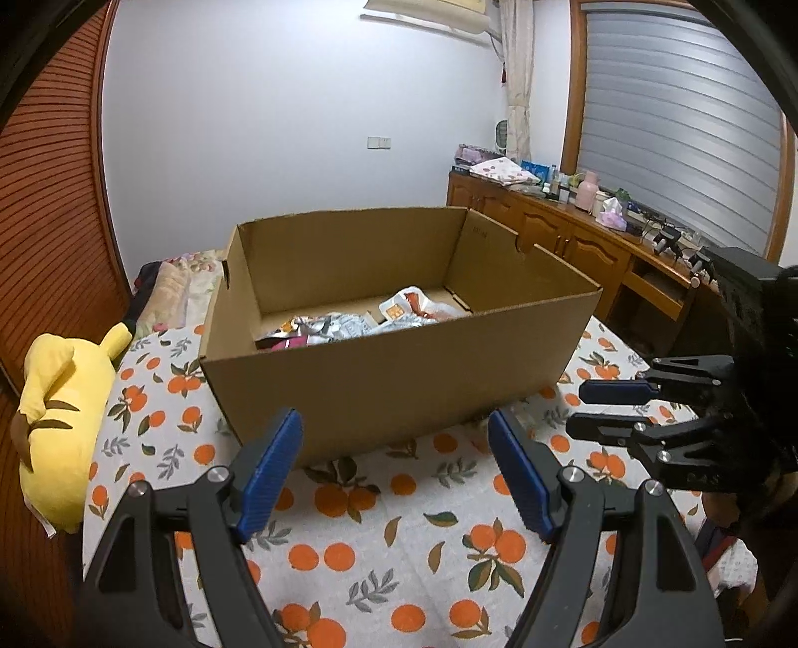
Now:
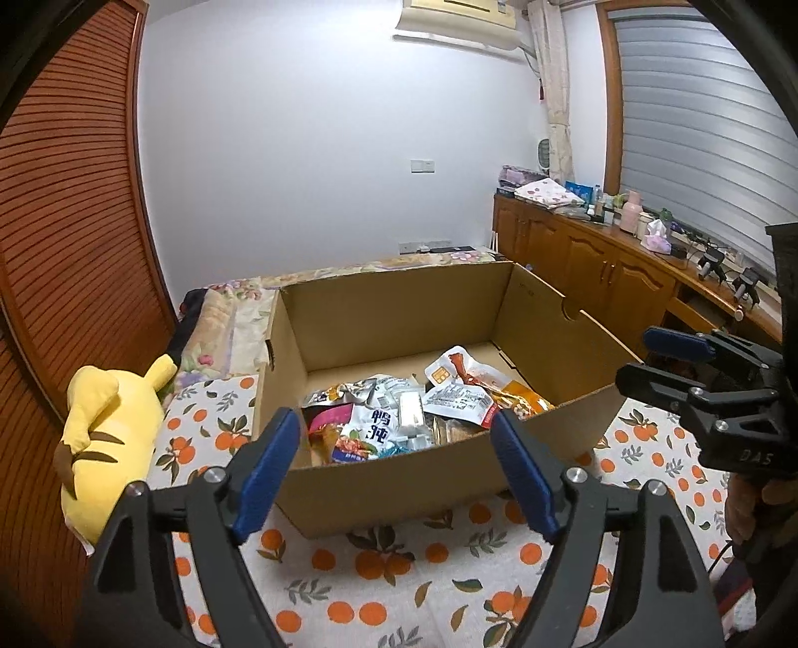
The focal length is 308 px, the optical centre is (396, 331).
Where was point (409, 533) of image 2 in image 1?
[371, 464]
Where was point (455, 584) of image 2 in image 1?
[427, 519]
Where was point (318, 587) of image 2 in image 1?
[277, 529]
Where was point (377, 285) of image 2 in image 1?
[332, 224]
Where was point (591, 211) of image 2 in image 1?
[547, 189]
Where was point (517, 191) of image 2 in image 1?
[473, 168]
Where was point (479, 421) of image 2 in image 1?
hidden
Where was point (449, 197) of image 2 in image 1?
[404, 174]
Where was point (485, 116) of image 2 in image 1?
[445, 96]
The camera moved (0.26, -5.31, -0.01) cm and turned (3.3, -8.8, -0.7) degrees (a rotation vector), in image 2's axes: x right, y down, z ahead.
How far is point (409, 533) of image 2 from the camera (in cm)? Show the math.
Same point in image 1: (371, 464)
Lens distortion: too large to triangulate
Depth by eye ≈ 21.6 cm
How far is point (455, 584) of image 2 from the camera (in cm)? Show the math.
Same point in image 1: (427, 519)
Lens distortion: too large to triangulate
Depth by eye ≈ 17.3 cm
